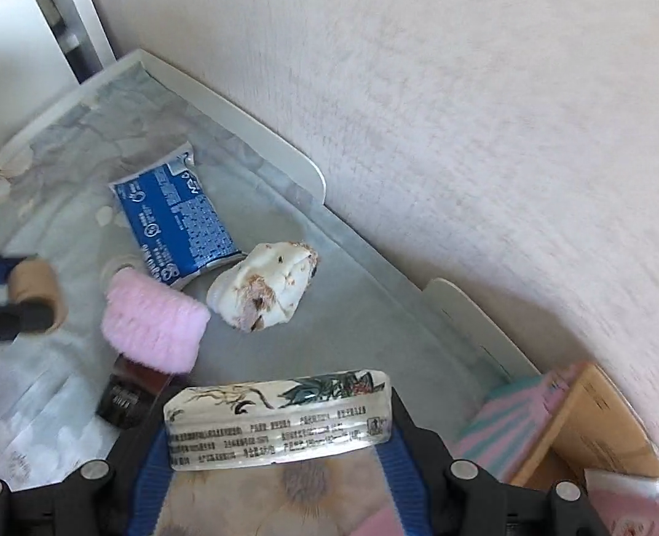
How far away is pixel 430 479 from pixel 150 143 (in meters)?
0.374

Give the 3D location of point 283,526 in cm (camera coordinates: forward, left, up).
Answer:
(21.6, 2.6, -17.7)

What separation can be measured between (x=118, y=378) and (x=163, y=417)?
17.0 centimetres

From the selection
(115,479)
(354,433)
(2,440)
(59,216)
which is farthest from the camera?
(59,216)

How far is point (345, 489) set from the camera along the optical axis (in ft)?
0.751

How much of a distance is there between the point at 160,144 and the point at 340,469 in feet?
1.088

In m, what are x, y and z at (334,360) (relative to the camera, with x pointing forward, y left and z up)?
(0.262, -0.004, -0.065)

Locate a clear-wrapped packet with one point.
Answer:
[279,421]

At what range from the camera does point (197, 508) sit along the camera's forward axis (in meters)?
0.214

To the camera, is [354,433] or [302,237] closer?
[354,433]

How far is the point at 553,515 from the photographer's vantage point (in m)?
0.055

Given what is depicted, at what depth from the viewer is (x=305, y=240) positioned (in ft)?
0.980

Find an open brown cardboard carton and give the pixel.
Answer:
[602, 433]

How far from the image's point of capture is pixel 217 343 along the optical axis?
26.0 cm

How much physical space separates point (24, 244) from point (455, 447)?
0.405 metres

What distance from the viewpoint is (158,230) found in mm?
293

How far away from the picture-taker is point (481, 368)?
26.9cm

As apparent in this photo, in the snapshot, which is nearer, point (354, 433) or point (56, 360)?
point (354, 433)

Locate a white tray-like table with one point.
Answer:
(276,150)

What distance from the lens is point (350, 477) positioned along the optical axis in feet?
0.763
